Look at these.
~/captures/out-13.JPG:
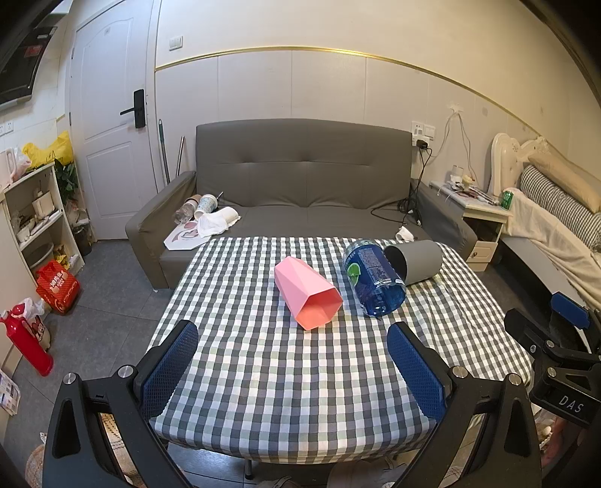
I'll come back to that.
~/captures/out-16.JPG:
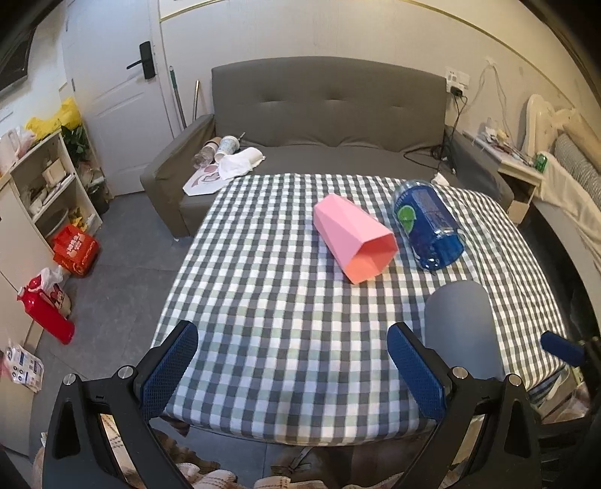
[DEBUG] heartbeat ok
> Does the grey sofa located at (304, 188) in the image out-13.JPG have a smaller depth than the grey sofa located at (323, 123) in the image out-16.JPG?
No
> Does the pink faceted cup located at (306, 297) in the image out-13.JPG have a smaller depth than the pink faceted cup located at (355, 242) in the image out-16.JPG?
No
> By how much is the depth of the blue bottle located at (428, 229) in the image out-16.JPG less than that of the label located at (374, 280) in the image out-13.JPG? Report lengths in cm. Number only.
6.6
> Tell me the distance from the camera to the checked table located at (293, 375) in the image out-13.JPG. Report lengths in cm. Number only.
23.5
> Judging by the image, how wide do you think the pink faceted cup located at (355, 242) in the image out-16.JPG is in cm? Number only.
5.9
